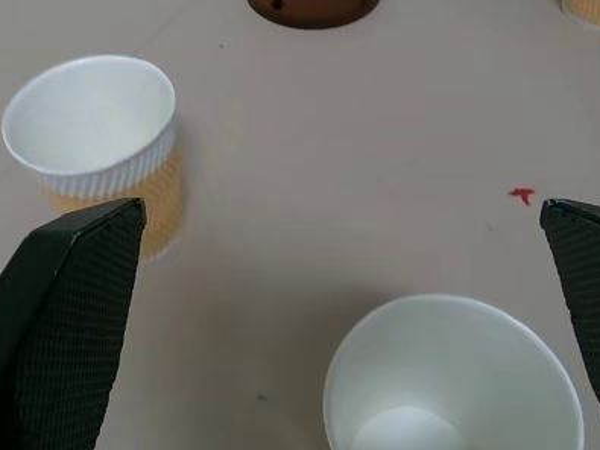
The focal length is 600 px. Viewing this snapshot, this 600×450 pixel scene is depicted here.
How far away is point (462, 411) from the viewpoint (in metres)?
0.25

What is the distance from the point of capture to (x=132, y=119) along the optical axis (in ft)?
0.94

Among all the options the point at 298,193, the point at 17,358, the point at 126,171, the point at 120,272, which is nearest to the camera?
the point at 17,358

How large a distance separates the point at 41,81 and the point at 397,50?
0.23 m

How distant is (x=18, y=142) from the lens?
0.25 metres

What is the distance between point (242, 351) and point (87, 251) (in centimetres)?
20.8

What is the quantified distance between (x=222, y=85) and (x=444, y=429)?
237 millimetres

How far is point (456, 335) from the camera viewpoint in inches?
8.44

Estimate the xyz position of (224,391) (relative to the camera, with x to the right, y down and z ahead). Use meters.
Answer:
(-0.033, 0.072, 0.267)

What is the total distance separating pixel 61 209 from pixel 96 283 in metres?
0.20

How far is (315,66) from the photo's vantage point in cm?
38.5

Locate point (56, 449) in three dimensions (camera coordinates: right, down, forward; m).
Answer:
(-0.028, 0.026, 0.070)

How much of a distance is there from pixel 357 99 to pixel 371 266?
118 mm

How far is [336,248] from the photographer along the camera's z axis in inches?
12.16

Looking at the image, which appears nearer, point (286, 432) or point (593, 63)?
point (286, 432)

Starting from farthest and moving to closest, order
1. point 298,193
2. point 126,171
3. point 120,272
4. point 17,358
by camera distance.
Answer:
point 298,193
point 126,171
point 120,272
point 17,358

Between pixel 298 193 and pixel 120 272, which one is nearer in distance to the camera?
pixel 120 272

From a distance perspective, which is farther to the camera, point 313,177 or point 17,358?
point 313,177

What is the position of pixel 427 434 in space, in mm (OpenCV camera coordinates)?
(52, 86, 256)

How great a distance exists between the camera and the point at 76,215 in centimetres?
8.8

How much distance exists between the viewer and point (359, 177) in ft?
1.09

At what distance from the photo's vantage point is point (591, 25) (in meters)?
0.40

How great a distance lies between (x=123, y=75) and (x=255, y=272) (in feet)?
0.38
